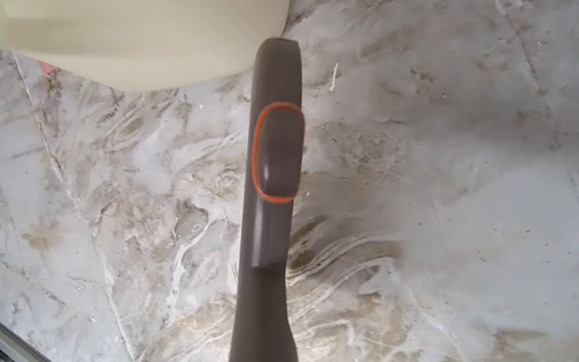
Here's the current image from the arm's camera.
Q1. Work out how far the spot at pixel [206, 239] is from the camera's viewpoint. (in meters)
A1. 0.338 m

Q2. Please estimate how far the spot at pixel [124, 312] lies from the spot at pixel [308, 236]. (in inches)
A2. 7.3 in

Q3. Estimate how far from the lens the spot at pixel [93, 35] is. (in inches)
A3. 9.8 in

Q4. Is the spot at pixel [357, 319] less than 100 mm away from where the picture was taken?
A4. no

